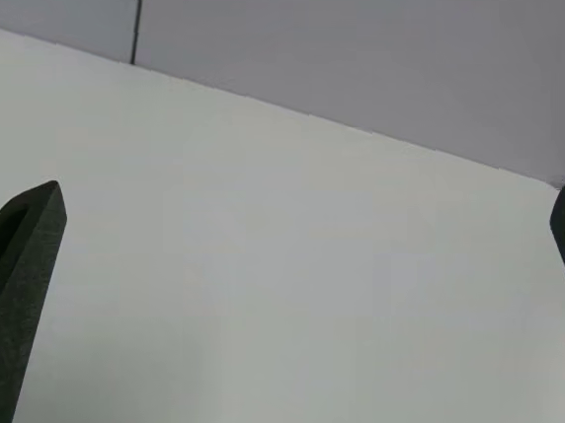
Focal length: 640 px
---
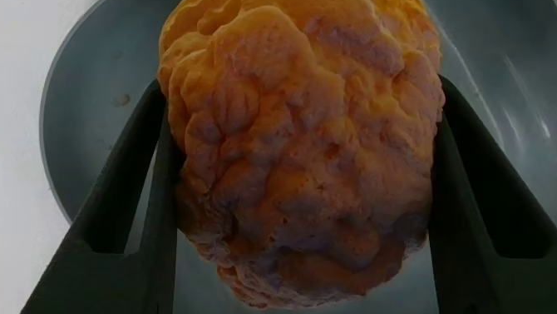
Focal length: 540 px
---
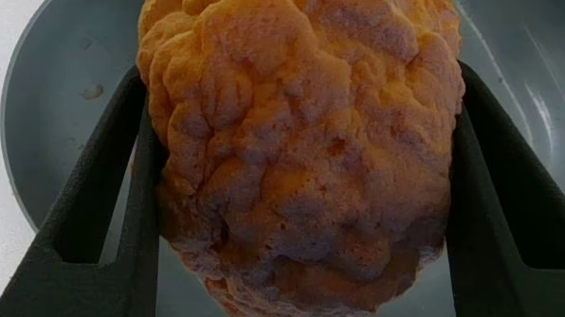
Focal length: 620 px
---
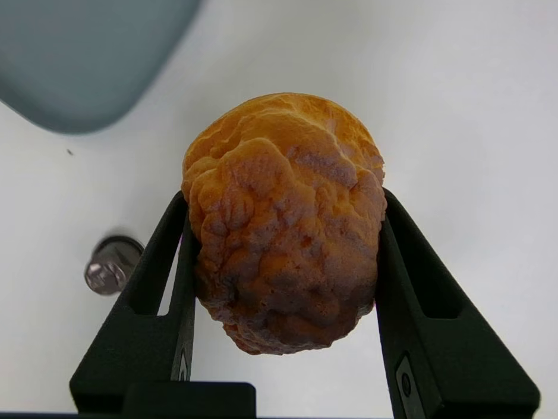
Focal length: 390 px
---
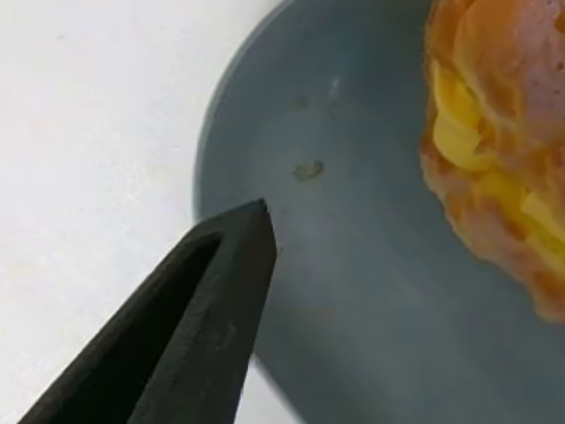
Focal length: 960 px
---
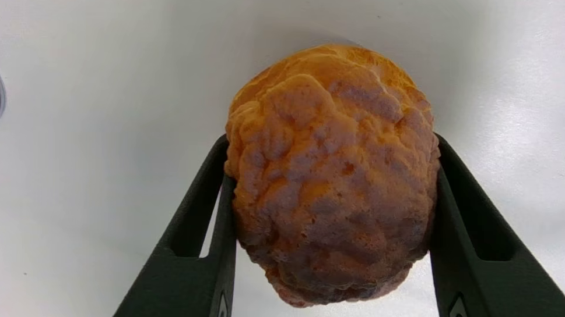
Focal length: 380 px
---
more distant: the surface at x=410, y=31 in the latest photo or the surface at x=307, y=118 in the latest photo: surface at x=410, y=31 in the latest photo
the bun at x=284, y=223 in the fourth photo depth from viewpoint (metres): 0.095
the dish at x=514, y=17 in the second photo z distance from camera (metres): 0.150
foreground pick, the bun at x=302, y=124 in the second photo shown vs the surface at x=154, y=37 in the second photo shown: bun at x=302, y=124 in the second photo shown
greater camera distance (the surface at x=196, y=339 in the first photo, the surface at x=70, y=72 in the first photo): surface at x=70, y=72 in the first photo
